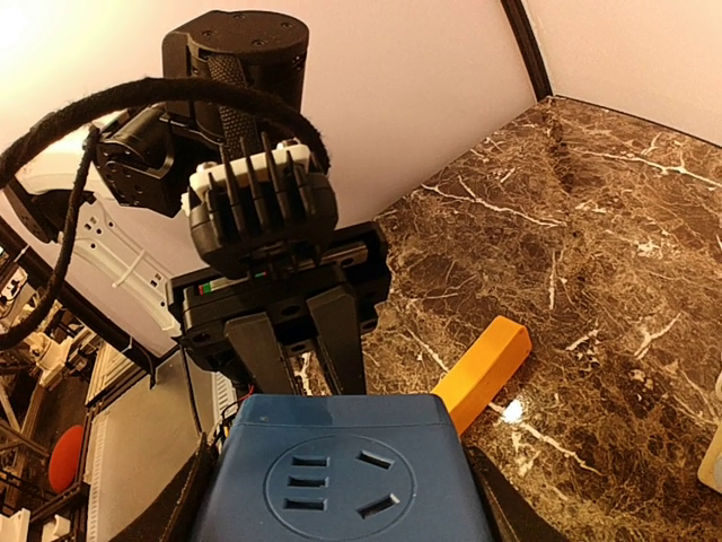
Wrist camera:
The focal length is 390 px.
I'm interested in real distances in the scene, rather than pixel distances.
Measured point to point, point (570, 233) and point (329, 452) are 0.46 m apart.
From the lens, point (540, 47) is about 0.63 m away.
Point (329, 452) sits 0.08 m from the camera.
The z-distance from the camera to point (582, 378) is 0.31 m.
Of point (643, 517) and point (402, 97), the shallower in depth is point (643, 517).
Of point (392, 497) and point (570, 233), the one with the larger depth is point (570, 233).
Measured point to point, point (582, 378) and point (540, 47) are 0.66 m apart.
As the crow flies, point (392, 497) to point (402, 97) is 0.68 m.
